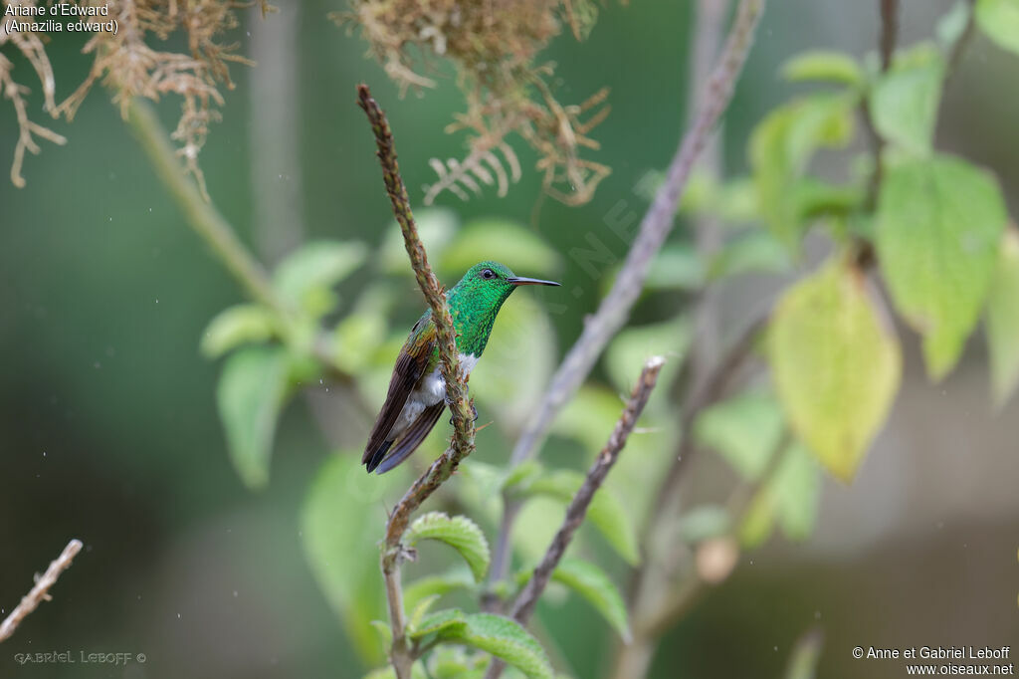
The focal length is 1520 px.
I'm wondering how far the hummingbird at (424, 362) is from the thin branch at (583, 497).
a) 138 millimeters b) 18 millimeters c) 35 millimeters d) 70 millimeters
d) 70 millimeters
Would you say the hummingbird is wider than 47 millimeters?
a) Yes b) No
b) No
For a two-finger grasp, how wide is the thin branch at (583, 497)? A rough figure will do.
5 millimeters
